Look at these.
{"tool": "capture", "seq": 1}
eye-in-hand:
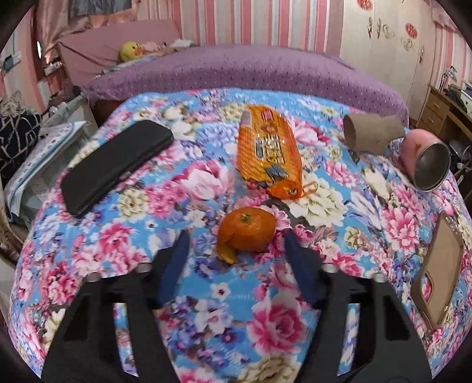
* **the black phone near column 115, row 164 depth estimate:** 16 centimeters
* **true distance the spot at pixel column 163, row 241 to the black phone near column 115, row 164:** 11 centimeters
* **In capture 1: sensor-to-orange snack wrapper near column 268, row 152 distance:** 19 centimeters
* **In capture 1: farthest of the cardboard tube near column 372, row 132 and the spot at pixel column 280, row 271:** the cardboard tube near column 372, row 132
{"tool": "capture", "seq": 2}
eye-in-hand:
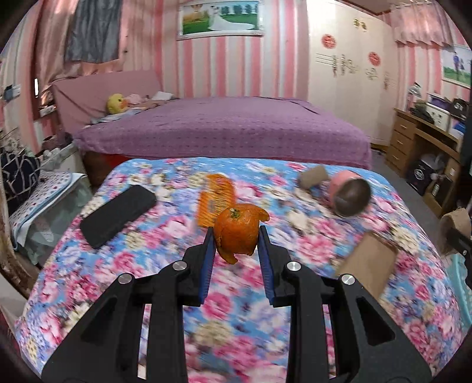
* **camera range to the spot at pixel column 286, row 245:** 24 centimeters
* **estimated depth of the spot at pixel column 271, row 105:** 148 centimeters
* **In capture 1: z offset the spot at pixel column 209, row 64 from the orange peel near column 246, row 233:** 61 centimeters
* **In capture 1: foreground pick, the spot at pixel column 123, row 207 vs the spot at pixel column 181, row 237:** the spot at pixel column 181, row 237
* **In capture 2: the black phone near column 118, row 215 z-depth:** 26 centimeters
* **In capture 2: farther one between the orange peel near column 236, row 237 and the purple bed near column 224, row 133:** the purple bed
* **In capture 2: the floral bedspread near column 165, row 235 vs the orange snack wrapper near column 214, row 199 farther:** the orange snack wrapper
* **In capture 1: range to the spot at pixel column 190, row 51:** 122 centimeters
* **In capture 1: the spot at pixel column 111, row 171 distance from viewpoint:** 16 centimeters
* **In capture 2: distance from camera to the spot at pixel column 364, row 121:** 199 centimeters
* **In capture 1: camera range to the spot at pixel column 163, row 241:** 13 centimeters
